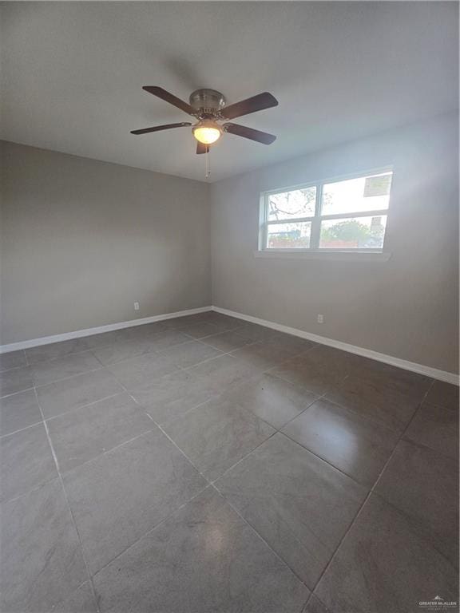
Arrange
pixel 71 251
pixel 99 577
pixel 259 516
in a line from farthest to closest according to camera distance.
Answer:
pixel 71 251, pixel 259 516, pixel 99 577

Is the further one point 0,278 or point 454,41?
point 0,278

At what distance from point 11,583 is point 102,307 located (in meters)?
3.31

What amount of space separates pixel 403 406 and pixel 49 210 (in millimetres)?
4628

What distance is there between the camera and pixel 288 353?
3109 millimetres

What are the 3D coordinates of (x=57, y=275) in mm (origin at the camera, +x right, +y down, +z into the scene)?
(-2453, -436, 3420)

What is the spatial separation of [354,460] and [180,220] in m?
4.30

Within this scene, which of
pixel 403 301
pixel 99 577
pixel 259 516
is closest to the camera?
pixel 99 577

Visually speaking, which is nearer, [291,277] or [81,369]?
[81,369]

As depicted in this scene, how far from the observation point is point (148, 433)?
1792mm

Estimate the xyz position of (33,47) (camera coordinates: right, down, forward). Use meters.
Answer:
(-1.25, -1.65, 1.54)

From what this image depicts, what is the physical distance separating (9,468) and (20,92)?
281 centimetres

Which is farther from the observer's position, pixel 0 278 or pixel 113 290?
pixel 113 290

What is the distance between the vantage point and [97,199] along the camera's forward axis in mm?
3586

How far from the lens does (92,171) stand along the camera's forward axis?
348 cm

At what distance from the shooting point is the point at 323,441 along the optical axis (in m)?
1.72

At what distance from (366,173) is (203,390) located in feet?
10.0

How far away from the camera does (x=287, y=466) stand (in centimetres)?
152

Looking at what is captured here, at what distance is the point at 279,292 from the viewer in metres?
3.86

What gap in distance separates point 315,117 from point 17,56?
2360 mm

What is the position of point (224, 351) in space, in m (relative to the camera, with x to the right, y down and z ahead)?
(-0.07, 0.60, 3.18)

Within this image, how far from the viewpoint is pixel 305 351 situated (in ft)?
10.4

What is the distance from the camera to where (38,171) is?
122 inches
